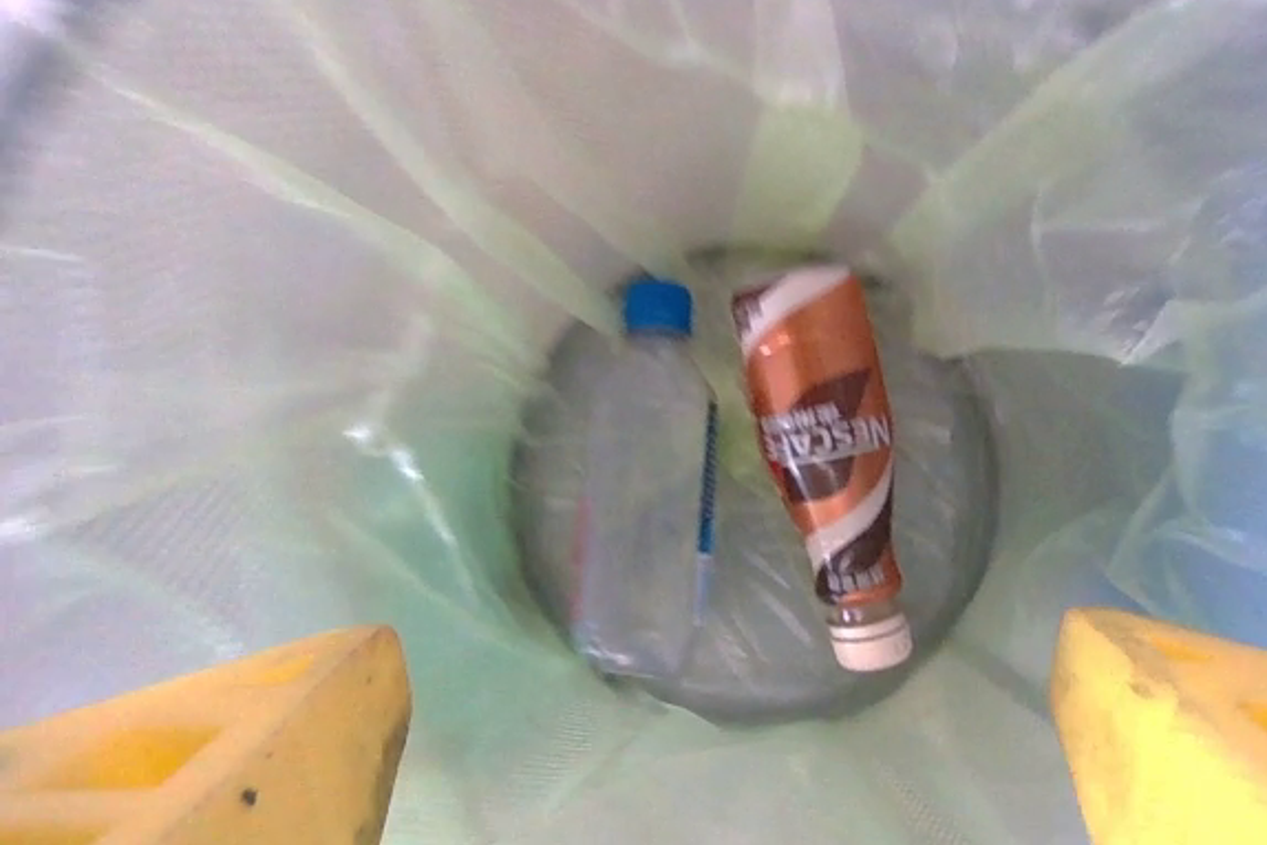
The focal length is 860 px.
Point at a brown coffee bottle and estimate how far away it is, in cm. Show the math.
Position in the image: (822, 455)
Edges: (789, 274), (881, 670)
Apparent size = √((881 − 789)² + (670 − 274)²) = 407 px
Physical size ≈ 16.8 cm
Distance = focal length × physical size / apparent size = 860 × 16.8 / 407 = 35.5 cm
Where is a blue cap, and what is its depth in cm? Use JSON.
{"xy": [658, 307], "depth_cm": 38.5}
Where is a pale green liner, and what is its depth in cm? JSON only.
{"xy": [444, 122], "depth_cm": 22.0}
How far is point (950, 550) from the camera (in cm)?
38.2
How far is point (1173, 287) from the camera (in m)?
0.185
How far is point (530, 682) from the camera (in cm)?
29.7
